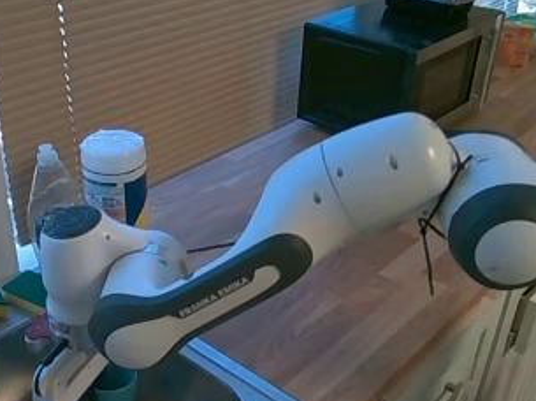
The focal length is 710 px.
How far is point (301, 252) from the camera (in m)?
0.72
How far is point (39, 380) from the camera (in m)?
0.86
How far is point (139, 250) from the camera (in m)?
0.83
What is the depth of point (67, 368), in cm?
88.2
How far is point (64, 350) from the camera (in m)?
0.89
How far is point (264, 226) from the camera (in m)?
0.72
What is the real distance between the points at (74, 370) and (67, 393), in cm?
3.0
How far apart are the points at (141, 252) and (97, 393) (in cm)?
27.6
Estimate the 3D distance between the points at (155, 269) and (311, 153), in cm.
21.7
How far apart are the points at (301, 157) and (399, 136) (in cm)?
10.4
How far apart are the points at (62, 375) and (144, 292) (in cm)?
19.0
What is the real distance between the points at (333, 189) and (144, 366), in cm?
27.9
